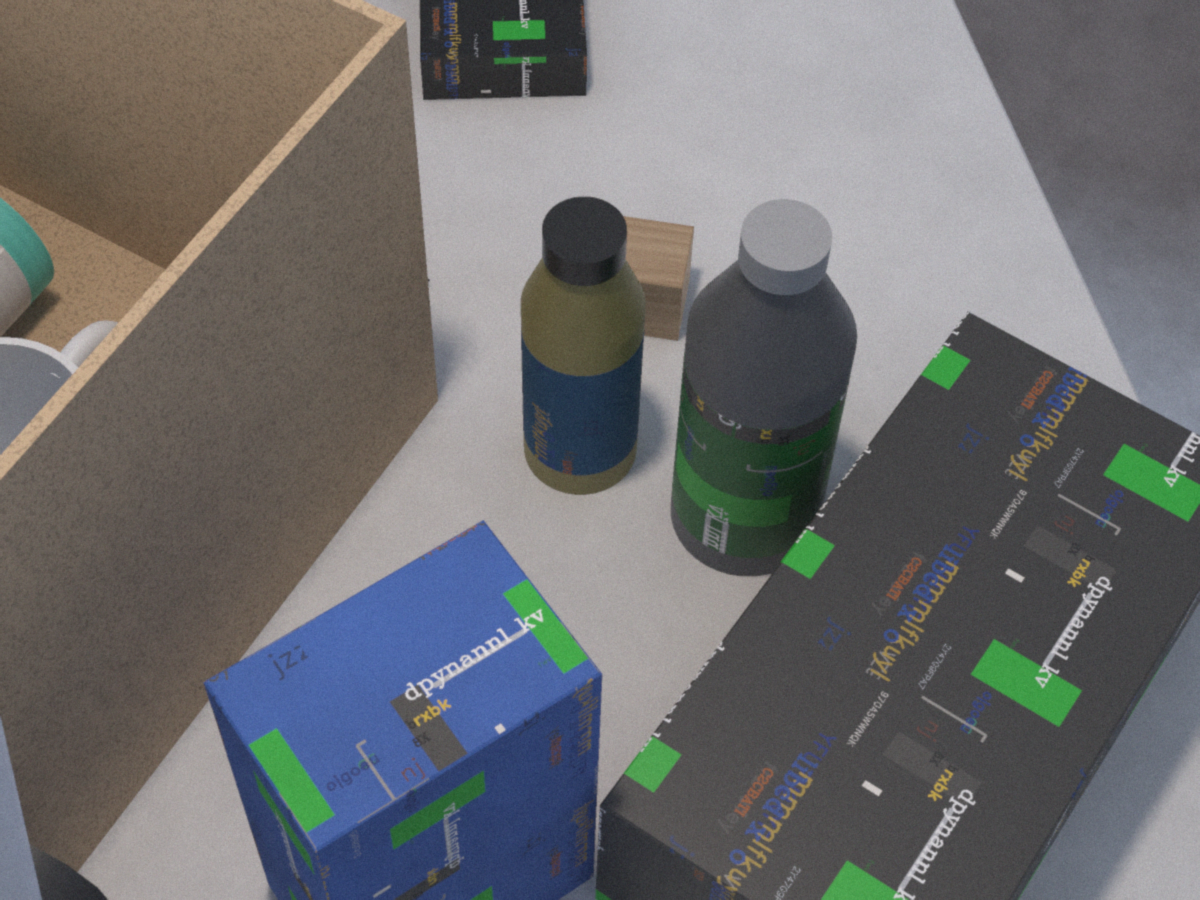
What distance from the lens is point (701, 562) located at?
2.678ft

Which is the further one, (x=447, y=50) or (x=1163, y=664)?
(x=447, y=50)

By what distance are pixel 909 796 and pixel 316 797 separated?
0.200 m

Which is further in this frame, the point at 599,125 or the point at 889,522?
the point at 599,125

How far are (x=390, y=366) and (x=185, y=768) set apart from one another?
6.63 inches

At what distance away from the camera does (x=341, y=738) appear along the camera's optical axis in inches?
23.40

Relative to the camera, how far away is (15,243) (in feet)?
2.719

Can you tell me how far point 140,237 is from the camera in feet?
2.871

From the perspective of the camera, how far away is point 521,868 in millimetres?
691

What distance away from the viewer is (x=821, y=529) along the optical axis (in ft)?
2.376

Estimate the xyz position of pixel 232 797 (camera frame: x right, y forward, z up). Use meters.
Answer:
(-0.135, 0.760, -0.127)

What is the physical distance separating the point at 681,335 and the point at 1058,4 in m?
1.354

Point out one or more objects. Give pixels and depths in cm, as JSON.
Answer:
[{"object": "box", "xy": [421, 739], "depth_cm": 59.5}]

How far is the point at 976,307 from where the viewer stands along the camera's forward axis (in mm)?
886

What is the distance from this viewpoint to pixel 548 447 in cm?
80.9

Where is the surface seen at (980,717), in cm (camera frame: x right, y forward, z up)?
(12.6, 68.6, -8.9)

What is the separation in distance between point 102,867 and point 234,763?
0.134 m

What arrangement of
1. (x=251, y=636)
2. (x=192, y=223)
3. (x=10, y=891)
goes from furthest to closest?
(x=192, y=223) > (x=251, y=636) > (x=10, y=891)
